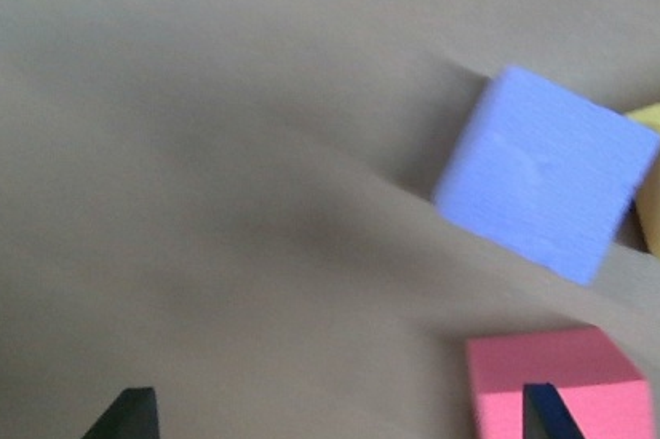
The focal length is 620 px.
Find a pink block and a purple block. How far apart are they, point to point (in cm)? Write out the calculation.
Pink block: at (604, 390), depth ~ 22.7 cm
Purple block: at (547, 168), depth ~ 21.5 cm
Difference across the image ~ 8.6 cm
Depth difference = 22.7 - 21.5 = 1.2 cm
Distance = sqrt(difference across the image**2 + depth difference**2) = sqrt(8.6**2 + 1.2**2) = 8.7 cm
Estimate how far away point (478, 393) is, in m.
0.237
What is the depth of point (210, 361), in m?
0.292
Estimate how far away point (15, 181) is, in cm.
29.4
